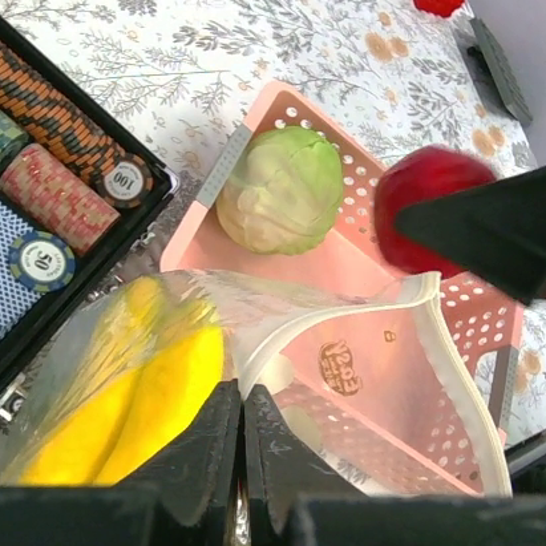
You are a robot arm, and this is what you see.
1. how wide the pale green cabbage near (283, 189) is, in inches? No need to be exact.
Around 3 inches, I'd say.
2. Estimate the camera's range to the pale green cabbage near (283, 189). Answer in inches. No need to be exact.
The pale green cabbage near (283, 189) sits about 15 inches away.
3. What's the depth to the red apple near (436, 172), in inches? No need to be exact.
Maybe 11 inches.
